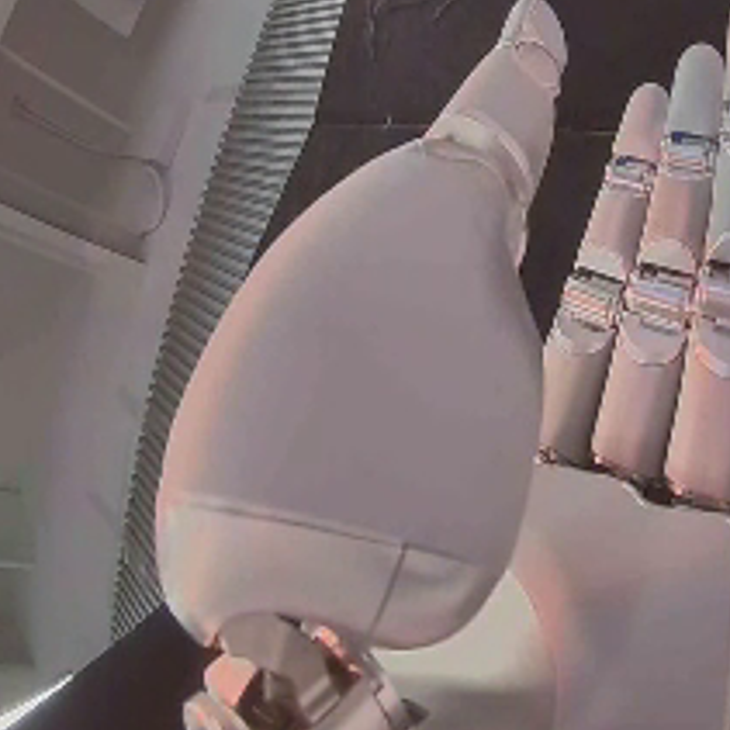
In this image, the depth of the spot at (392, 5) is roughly 1.059 metres.
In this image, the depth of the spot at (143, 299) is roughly 1.710 metres.
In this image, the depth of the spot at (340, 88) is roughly 1.151 metres.
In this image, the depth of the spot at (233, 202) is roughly 1.425 metres.
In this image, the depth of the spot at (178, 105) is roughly 1.739 metres.
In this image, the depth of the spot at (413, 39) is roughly 0.995 metres.
